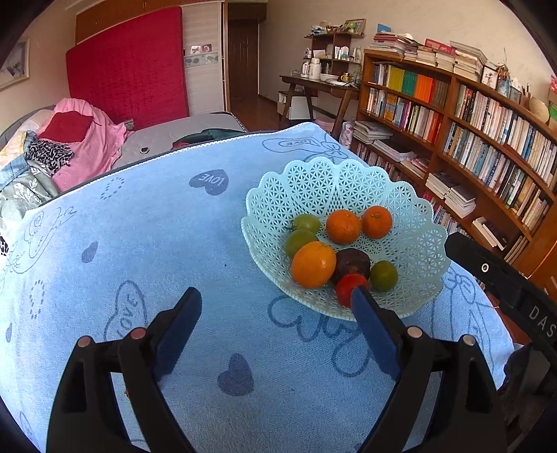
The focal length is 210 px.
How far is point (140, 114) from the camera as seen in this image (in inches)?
82.78

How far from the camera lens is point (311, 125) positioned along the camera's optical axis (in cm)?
48.8

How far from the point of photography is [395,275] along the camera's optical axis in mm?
177

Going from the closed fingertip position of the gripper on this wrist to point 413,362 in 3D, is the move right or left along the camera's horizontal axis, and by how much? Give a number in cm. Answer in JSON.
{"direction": "right", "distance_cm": 4.8}

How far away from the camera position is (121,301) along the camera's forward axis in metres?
0.178

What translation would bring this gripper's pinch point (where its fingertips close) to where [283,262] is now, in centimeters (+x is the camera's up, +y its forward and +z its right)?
(0.4, 7.2, 0.7)

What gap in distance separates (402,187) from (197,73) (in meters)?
3.281

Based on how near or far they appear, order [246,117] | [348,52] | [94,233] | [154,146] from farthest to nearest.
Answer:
[246,117], [348,52], [154,146], [94,233]

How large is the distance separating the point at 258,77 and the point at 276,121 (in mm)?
2540

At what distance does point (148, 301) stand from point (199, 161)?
0.277m

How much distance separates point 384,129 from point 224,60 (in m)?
2.546

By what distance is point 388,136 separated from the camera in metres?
1.468

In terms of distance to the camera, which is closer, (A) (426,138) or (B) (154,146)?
(A) (426,138)

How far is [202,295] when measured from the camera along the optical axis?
195 millimetres

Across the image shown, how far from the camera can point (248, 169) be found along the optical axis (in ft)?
1.126

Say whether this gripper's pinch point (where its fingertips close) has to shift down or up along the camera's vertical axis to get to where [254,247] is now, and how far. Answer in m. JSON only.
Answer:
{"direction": "up", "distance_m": 0.021}

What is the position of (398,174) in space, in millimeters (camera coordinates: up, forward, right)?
(416, 1376, 908)

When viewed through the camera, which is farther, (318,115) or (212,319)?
(318,115)

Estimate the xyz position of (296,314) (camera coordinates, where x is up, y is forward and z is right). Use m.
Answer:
(-0.077, 0.185, 0.018)

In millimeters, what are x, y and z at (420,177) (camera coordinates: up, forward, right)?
(354, 1159, 954)

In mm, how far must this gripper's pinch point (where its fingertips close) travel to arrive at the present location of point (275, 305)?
71

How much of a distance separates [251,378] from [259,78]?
5452mm

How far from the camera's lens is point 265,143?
1.378 ft

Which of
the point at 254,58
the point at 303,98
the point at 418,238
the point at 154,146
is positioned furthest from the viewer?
the point at 254,58

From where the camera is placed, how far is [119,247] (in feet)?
0.735

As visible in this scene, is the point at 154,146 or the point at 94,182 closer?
the point at 94,182

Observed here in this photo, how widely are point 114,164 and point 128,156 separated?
128 mm
